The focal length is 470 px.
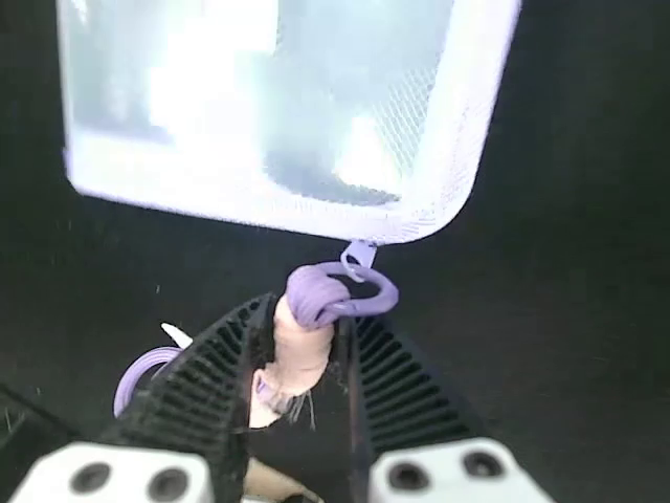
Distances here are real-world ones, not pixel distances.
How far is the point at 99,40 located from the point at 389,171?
12.0 cm

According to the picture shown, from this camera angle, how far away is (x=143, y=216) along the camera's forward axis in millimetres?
207

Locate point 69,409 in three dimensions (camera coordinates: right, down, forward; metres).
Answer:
(-0.142, 0.088, 0.260)

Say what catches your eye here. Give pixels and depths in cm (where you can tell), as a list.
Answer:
- lilac zip cord (340, 294)
- lilac-edged clear mesh pouch (440, 200)
- black-covered bench (565, 315): 21.7 cm

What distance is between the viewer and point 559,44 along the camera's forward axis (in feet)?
0.55

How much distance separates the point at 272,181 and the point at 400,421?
12.8 cm

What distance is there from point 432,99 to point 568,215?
0.07 metres

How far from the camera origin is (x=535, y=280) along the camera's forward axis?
0.21 meters

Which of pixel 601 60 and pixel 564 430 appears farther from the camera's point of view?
pixel 564 430

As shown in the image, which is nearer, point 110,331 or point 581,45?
point 581,45

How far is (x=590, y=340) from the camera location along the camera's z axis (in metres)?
0.22

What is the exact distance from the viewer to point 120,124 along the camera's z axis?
19.0 cm

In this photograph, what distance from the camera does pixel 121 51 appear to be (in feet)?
0.58

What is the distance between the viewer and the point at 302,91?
18.2cm

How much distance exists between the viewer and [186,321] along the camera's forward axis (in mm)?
230

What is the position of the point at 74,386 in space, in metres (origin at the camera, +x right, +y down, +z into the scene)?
(-0.135, 0.074, 0.253)

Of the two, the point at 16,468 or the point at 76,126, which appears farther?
the point at 16,468

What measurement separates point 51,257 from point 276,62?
5.37 inches
